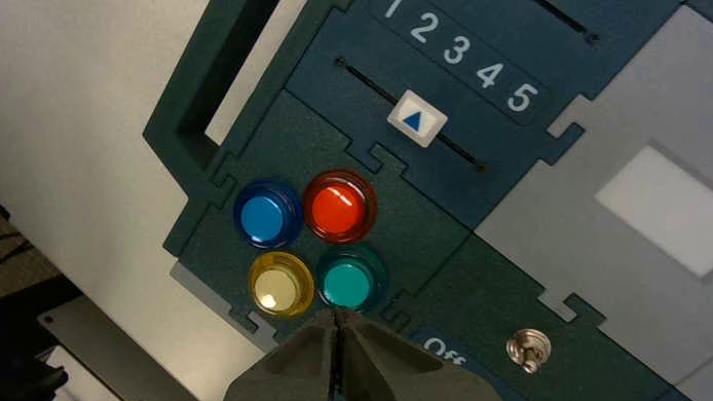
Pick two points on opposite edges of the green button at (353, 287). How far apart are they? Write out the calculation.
True span ≈ 2.0 cm
Edge pixels: (327, 274), (369, 295)
Apparent span = √((369 − 327)² + (295 − 274)²) = 47 px
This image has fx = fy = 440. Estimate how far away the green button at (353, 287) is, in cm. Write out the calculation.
Depth = focal length × true span / apparent span = 440 × 2.0 / 47 = 18.7 cm
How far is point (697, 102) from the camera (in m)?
0.151
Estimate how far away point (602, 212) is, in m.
0.166
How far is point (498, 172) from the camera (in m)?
0.172
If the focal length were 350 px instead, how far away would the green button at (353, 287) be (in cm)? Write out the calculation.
Depth = focal length × true span / apparent span = 350 × 2.0 / 47 = 14.9 cm
